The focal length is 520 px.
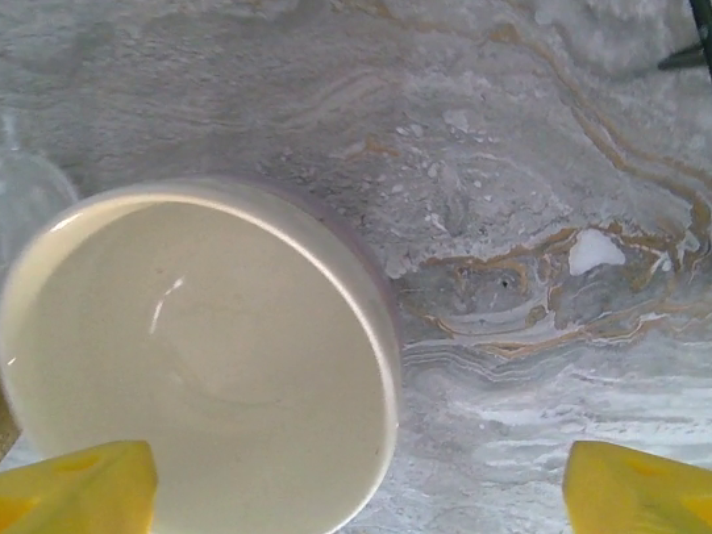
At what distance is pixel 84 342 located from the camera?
6.38 inches

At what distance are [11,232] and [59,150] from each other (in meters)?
0.046

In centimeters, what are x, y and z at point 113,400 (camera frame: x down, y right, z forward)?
(4.5, -8.2, 17.2)

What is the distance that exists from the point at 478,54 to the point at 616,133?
0.060 metres

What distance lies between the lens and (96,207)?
128 millimetres

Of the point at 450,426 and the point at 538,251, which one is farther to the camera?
the point at 450,426

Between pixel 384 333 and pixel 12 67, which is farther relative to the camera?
pixel 12 67

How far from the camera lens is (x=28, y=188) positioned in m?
0.224

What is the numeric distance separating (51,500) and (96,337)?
0.355 ft

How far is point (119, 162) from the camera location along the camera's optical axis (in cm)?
21.7

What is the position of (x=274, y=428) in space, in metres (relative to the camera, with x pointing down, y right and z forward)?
(0.058, -0.029, 0.185)

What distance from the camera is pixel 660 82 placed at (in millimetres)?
189

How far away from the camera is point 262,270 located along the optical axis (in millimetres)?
201

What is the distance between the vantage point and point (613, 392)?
0.723 ft

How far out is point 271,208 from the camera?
125 mm

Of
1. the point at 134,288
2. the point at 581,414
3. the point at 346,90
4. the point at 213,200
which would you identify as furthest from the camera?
the point at 581,414

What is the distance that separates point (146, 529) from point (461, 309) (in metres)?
0.155

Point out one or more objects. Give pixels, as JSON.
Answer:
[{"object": "glossy cream bowl", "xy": [188, 368]}]
